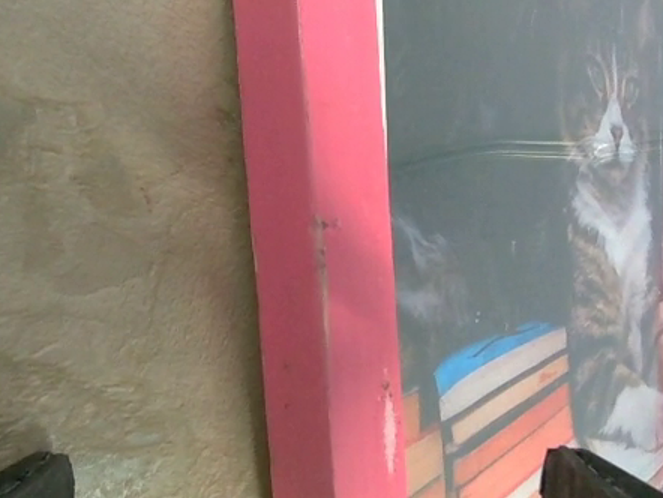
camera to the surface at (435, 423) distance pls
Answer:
It's 0.16 metres away.
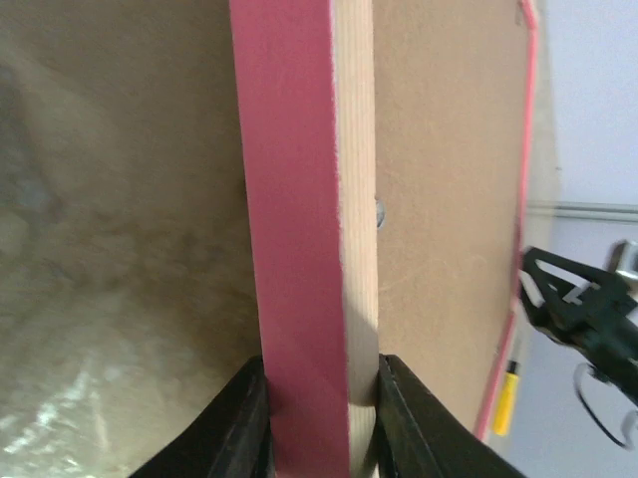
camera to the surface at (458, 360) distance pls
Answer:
It's 0.33 metres away.
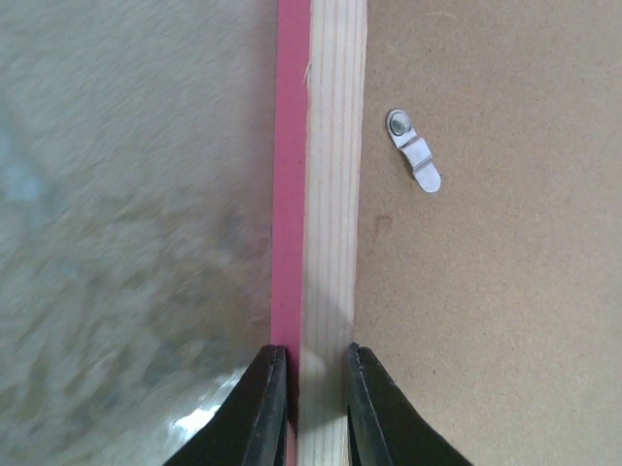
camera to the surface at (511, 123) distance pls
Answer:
It's 0.13 metres away.
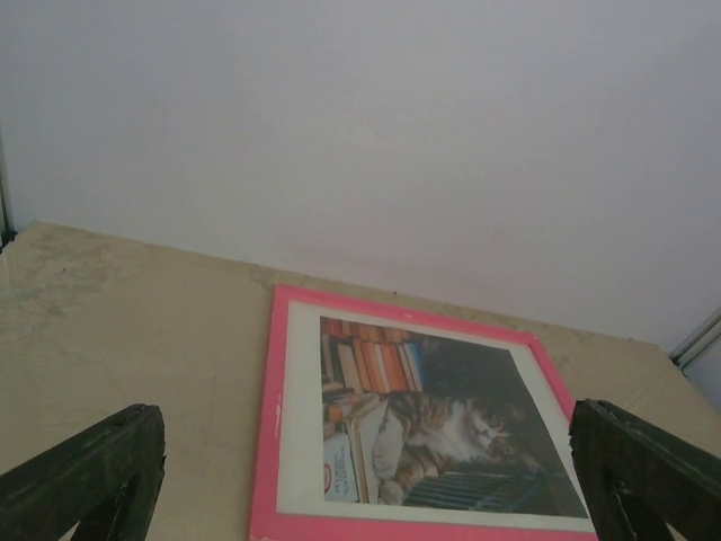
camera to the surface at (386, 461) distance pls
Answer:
It's 0.46 metres away.
